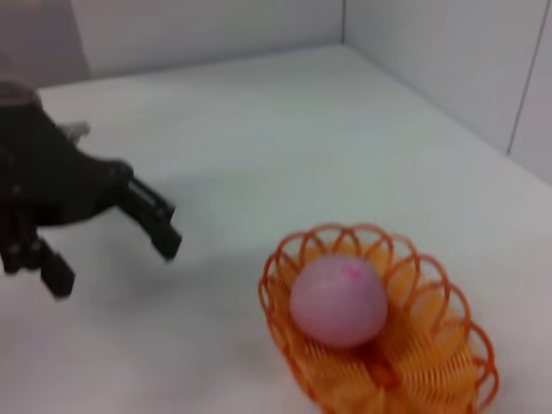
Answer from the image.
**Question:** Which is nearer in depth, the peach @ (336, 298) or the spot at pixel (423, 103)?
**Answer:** peach @ (336, 298)

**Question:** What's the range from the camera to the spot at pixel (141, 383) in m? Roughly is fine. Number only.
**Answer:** 0.35

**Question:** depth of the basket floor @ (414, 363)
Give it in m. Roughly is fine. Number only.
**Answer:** 0.34

